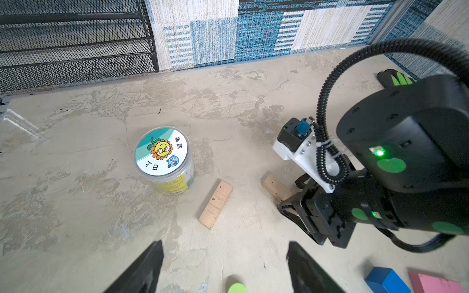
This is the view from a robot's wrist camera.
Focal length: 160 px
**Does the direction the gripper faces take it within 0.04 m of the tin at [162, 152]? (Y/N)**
N

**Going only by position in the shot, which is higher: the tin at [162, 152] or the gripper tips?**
the tin at [162, 152]

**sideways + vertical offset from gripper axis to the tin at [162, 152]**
left by 0.090 m; down by 0.035 m

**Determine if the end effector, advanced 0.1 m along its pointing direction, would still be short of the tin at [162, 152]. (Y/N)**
Y

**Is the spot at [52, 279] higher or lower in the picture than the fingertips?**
lower

